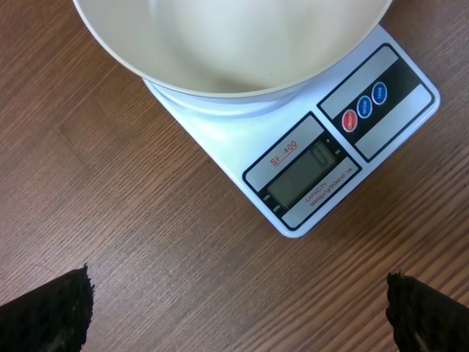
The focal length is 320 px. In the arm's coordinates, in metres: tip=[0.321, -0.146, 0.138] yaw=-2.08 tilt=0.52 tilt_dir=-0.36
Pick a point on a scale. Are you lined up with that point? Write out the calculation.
Scale: at (297, 145)
Where the gripper would land: (262, 232)
Gap right in the image ≈ 0.026 m
Gap up in the image ≈ 0.065 m
Image right, in the arm's axes = (cos(yaw), sin(yaw)) = (cos(-2.08), sin(-2.08)) = (-0.487, -0.873)
Image up, in the arm's axes = (-sin(yaw), cos(yaw)) = (0.873, -0.487)
Move = gap right × image right + gap up × image up = 0.026 × (-0.487, -0.873) + 0.065 × (0.873, -0.487) = (0.044, -0.054) m
Goal = tip + move = (0.321, -0.146) + (0.044, -0.054) = (0.365, -0.200) m
Length of the move = √(0.044² + (-0.054)²) = 0.070 m
Lined up (within 0.02 m)? 0.070 ≥ 0.02, so no
